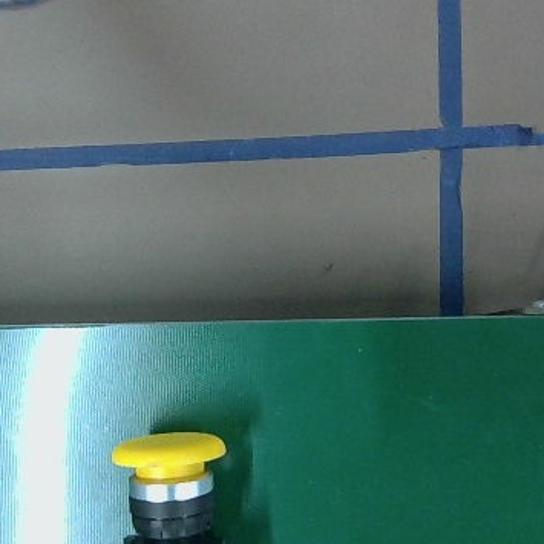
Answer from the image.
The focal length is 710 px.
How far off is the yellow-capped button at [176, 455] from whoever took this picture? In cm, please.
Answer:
Its depth is about 23.5 cm.
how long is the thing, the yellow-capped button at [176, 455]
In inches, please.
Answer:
About 1.5 in.
